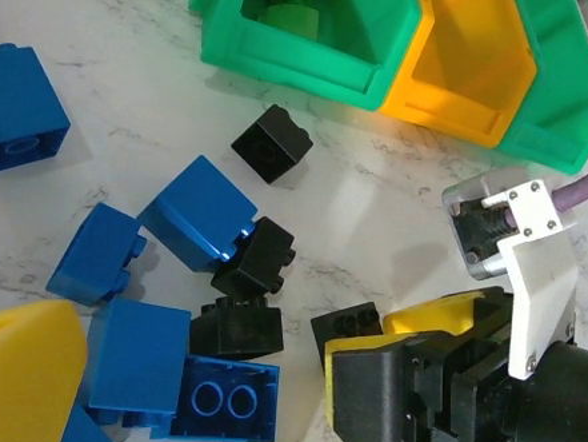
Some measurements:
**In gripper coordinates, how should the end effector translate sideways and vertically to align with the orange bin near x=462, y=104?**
Right 81 millimetres, down 71 millimetres

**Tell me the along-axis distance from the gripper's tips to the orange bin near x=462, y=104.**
About 279 millimetres

